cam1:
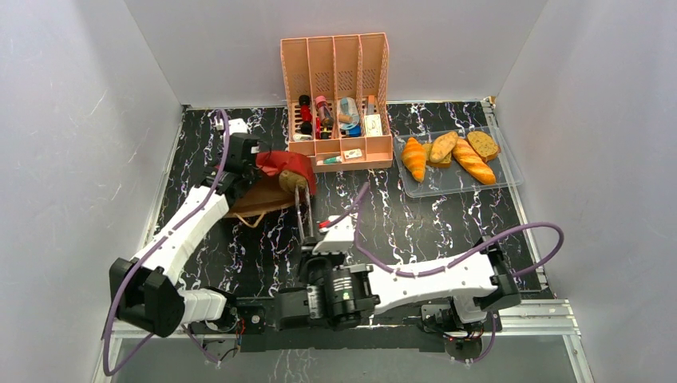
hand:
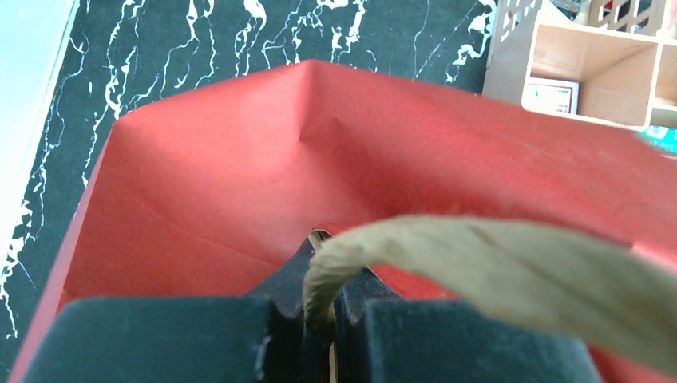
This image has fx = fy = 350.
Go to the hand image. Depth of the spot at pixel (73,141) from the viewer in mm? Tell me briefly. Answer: Around 336 mm.
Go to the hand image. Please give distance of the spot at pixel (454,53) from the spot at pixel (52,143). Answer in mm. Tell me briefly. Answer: Around 401 mm, point to point.
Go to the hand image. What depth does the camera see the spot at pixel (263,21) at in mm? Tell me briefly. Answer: Approximately 333 mm.
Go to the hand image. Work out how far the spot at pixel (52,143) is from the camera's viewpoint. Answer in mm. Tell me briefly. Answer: Around 337 mm.
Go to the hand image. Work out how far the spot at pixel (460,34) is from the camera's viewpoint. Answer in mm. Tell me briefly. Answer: Approximately 323 mm.
